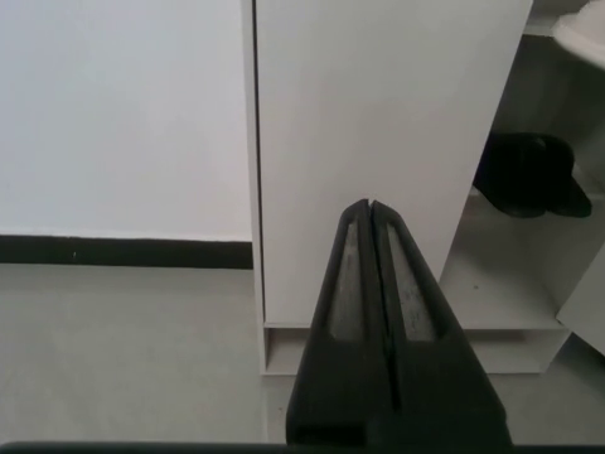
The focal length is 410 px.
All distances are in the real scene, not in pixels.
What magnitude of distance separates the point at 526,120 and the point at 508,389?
47.1 centimetres

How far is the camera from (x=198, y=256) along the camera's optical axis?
2.780ft

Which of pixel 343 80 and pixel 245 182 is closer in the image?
pixel 343 80

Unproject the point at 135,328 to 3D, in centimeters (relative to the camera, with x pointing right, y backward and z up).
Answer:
(-29.5, -75.8, -18.0)

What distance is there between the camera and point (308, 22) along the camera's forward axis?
34.5 centimetres

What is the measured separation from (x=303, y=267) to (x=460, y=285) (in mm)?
322

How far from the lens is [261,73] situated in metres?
0.367

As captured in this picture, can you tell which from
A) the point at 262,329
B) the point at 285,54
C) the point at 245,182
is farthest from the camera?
the point at 245,182

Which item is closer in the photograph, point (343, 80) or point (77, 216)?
point (343, 80)

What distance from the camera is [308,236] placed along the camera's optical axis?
0.486 meters

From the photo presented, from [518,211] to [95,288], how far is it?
2.466ft

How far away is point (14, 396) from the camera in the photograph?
2.187ft

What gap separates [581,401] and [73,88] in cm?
98.3

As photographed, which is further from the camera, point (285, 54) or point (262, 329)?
point (262, 329)

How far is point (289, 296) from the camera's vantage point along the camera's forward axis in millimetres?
548

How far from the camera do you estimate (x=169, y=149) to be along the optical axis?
2.374 ft

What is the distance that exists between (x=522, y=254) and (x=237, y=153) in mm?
550

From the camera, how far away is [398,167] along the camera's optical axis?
1.425 ft

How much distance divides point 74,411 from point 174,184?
1.278 feet

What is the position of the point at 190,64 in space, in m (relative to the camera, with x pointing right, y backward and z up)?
(-0.167, -0.642, 0.244)

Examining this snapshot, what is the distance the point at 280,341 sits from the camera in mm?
713

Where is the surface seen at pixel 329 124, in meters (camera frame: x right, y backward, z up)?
(0.027, -0.401, 0.099)

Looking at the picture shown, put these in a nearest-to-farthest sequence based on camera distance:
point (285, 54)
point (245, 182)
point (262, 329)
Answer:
1. point (285, 54)
2. point (262, 329)
3. point (245, 182)
